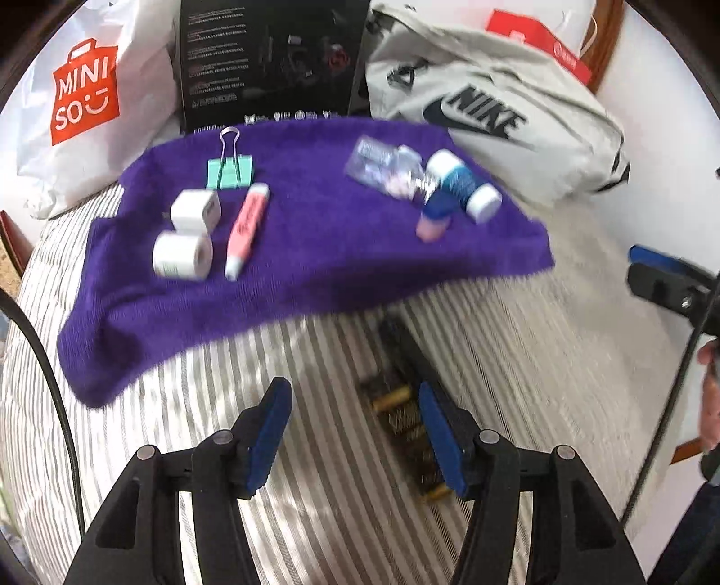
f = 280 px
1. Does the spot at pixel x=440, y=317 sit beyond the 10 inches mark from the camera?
nope
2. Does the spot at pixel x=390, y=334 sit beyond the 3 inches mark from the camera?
yep
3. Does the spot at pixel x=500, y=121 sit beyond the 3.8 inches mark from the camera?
yep
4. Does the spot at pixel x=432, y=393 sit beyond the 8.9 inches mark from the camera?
nope
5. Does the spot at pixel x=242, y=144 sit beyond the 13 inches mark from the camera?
nope
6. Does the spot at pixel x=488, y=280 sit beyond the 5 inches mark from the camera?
yep
